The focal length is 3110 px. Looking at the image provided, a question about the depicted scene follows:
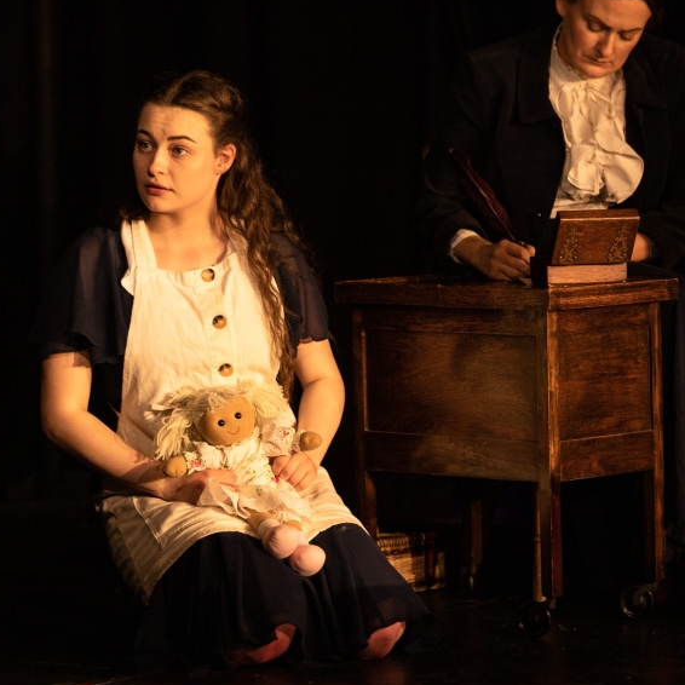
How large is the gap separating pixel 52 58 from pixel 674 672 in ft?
13.5

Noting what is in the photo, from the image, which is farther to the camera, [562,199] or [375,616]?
[562,199]

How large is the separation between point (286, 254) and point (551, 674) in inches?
55.7

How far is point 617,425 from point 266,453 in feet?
2.84

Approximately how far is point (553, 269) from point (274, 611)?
1192mm

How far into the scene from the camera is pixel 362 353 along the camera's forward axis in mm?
7282

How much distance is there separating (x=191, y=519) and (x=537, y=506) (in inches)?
34.4

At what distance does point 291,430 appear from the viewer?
21.5 ft

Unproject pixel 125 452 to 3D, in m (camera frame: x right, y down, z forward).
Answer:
(-0.45, 0.23, 6.47)

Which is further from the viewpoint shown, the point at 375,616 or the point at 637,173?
the point at 637,173

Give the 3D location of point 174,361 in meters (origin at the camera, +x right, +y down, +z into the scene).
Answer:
(-0.35, 0.04, 6.59)

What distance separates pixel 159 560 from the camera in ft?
20.2

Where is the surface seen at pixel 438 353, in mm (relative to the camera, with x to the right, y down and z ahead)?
(218, 26, 7038)

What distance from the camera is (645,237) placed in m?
7.58

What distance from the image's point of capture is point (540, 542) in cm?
670

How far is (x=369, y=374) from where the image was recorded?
7.28 m

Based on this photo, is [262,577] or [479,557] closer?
[262,577]

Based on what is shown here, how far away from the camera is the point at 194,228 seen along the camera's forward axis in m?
6.81

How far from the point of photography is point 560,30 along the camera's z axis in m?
7.84

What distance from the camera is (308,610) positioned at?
617 centimetres

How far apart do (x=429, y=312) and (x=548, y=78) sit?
39.3 inches
